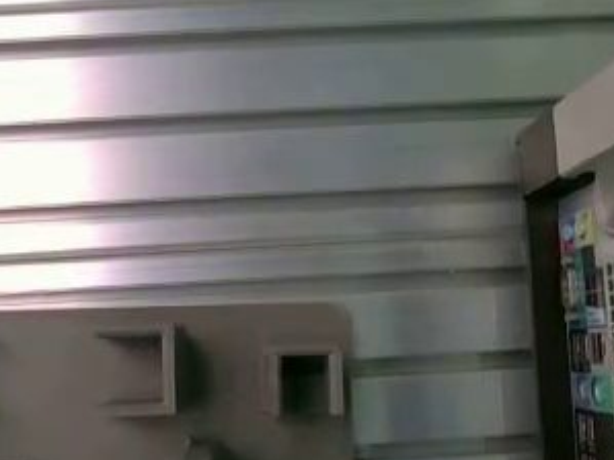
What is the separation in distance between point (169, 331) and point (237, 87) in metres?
0.128

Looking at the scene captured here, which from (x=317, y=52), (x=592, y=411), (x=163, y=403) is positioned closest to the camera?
(x=163, y=403)

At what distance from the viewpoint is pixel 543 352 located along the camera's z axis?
0.372m

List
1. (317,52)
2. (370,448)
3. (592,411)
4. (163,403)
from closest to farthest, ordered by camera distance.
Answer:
1. (163,403)
2. (592,411)
3. (370,448)
4. (317,52)

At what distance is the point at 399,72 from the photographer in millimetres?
402

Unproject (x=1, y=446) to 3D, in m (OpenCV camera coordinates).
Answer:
(-0.139, 0.098, 0.353)

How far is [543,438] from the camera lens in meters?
0.366

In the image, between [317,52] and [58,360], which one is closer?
[58,360]

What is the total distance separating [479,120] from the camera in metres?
0.403

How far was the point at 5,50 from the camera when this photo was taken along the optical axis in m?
0.387

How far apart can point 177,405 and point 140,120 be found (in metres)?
0.136

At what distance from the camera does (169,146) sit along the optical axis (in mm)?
387

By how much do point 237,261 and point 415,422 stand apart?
0.113m

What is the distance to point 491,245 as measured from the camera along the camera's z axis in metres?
0.395

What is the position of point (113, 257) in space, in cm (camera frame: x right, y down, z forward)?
(-9.0, 1.3, 37.8)

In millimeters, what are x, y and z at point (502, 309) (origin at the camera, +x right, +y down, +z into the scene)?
(92, 38, 391)

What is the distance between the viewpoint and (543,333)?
14.67 inches

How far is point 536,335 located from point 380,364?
0.071m

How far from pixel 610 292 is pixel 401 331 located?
0.312 feet

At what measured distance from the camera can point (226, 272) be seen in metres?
0.382

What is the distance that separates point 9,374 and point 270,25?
0.204 m

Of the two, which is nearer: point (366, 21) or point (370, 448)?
point (370, 448)

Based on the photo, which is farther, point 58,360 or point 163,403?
point 58,360
